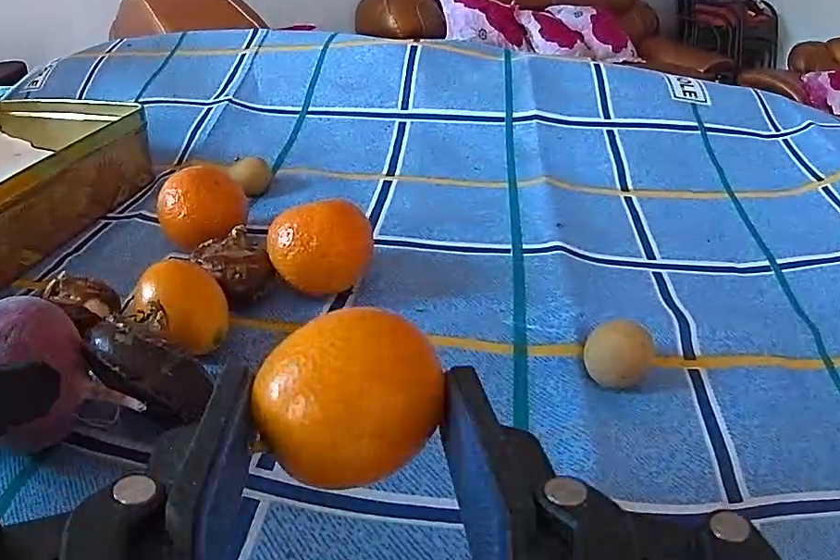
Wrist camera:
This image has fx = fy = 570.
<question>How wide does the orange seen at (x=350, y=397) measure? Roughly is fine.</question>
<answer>That'd be about 37 mm.</answer>
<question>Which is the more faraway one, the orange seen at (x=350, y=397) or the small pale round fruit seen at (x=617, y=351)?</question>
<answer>It would be the small pale round fruit.</answer>
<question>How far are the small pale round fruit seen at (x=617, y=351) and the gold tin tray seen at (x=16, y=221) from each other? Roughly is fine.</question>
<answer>About 287 mm, straight-line.</answer>
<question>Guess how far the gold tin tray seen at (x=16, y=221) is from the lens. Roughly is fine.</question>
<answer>Close to 265 mm.</answer>
